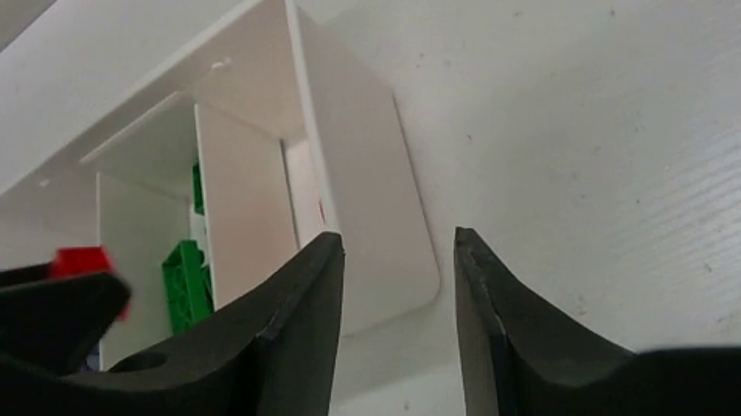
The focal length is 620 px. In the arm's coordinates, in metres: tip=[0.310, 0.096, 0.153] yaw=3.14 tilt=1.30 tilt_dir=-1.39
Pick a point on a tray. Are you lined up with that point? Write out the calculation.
Tray: at (362, 177)
Going straight down, the gripper lands at: (582, 306)
Gap right in the picture ≈ -0.062 m
Gap up in the picture ≈ 0.049 m
Picture right, in the arm's axes = (cos(yaw), sin(yaw)) = (cos(3.14), sin(3.14)) = (-1.000, 0.002)
Picture up, in the arm's axes = (-sin(yaw), cos(yaw)) = (-0.002, -1.000)
Move = gap right × picture right + gap up × picture up = -0.062 × (-1.000, 0.002) + 0.049 × (-0.002, -1.000) = (0.062, -0.049) m
New position = tip + move = (0.310, 0.096) + (0.062, -0.049) = (0.372, 0.047) m
Length of the move = √(0.062² + (-0.049)²) = 0.079 m
Lined up (within 0.02 m)? 0.079 ≥ 0.02, so no
